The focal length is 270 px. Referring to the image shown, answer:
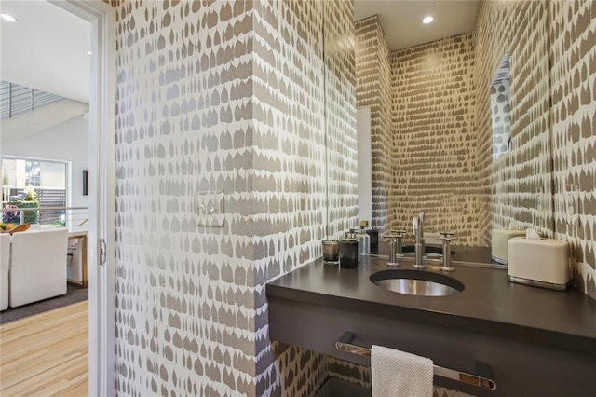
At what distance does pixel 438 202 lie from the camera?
140 centimetres

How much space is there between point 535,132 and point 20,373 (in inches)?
134

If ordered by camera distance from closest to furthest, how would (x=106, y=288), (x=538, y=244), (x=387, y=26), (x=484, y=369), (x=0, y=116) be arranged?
(x=484, y=369) → (x=538, y=244) → (x=106, y=288) → (x=387, y=26) → (x=0, y=116)

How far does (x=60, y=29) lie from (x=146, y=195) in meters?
3.28

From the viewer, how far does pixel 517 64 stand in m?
1.15

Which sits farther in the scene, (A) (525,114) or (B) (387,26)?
(B) (387,26)

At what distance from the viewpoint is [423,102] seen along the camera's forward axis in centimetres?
146

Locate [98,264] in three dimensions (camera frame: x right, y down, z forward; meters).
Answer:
(-0.97, 0.32, 1.32)

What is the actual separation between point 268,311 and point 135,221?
0.77m

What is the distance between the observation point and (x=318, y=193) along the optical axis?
140 cm

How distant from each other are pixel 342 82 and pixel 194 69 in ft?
2.81

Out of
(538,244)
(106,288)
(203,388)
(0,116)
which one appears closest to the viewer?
(538,244)

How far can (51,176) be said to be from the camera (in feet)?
19.8

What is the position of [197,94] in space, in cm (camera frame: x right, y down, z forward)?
(-40, -42, 109)

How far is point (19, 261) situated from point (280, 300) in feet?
12.3

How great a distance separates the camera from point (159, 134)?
1.20 m

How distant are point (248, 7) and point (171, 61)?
43 cm

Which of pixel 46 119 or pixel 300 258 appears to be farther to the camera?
pixel 46 119

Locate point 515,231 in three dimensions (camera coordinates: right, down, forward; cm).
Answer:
(94, 14, 117)

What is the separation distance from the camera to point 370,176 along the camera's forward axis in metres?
1.60

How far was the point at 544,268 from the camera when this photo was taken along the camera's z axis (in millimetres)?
911

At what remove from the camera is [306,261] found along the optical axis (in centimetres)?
128

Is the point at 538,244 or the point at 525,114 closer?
the point at 538,244
